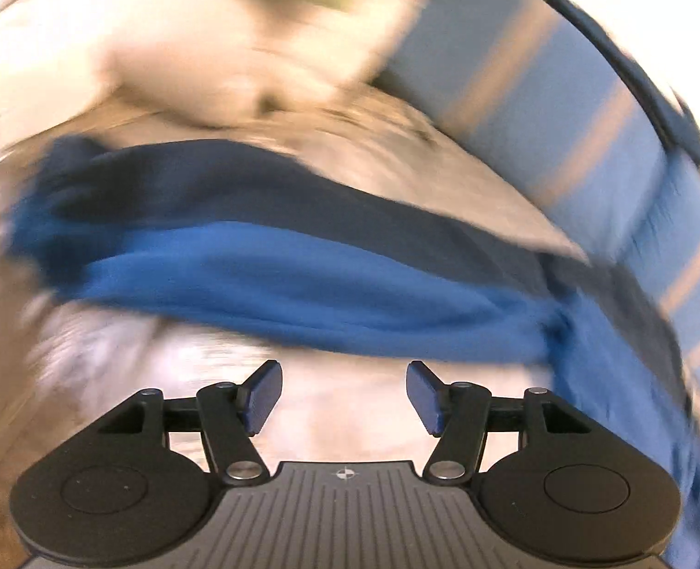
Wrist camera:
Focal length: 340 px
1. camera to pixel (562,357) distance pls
~288 mm
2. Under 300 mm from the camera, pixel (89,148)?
yep
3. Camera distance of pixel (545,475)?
~52 mm
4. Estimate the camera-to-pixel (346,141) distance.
~343 mm
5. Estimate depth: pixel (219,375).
~181 mm
